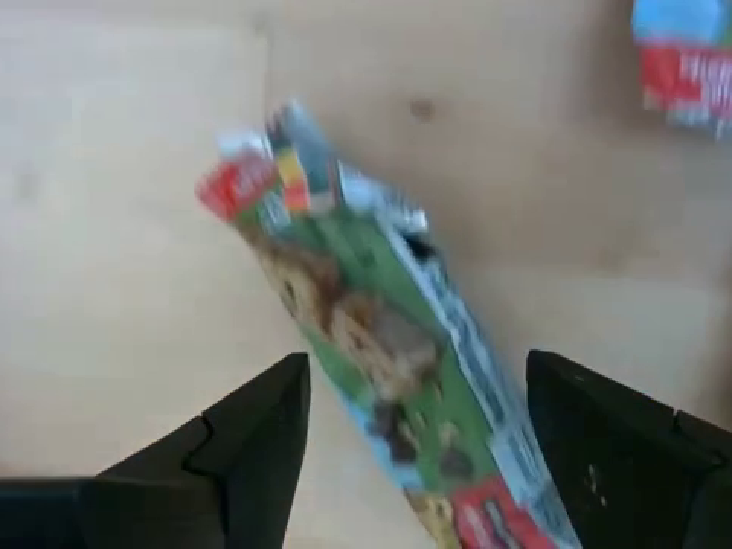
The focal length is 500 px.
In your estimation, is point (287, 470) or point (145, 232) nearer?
point (287, 470)

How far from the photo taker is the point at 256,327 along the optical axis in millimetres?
144

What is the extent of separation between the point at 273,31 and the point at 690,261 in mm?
117

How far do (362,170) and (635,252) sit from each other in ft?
0.232

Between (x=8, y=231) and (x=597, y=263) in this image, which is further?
(x=8, y=231)

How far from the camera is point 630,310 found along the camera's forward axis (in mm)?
125

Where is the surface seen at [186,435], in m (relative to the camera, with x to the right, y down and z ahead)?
(-0.025, 0.022, 0.068)

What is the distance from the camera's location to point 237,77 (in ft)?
0.413

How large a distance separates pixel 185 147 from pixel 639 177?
0.115 meters

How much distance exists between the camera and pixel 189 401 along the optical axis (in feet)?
0.510

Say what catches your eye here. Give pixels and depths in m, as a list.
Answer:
- green-and-red shiny-wrapped granola bar (374,330): 0.118 m

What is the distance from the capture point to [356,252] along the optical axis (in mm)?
113

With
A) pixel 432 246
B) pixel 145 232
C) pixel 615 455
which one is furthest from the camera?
pixel 145 232

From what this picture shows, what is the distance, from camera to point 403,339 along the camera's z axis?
0.117 m

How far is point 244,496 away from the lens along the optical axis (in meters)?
0.067

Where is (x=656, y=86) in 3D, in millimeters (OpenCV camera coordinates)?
(55, -36, 93)

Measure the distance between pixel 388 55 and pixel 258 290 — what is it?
71 mm

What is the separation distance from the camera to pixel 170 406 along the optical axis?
157 millimetres
